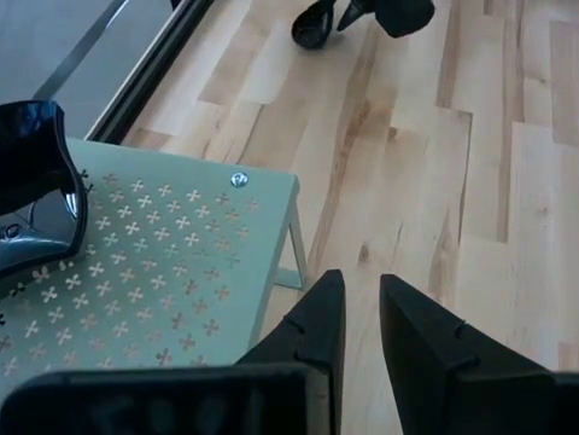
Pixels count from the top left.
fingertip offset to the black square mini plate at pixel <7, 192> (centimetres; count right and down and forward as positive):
[-17.4, -0.2, 9.2]
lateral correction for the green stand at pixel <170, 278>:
left
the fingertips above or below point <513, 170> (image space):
below
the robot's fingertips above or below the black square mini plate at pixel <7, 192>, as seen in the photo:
below
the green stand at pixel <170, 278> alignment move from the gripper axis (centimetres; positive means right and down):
[-8.5, 3.2]
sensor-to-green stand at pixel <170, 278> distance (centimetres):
18.2
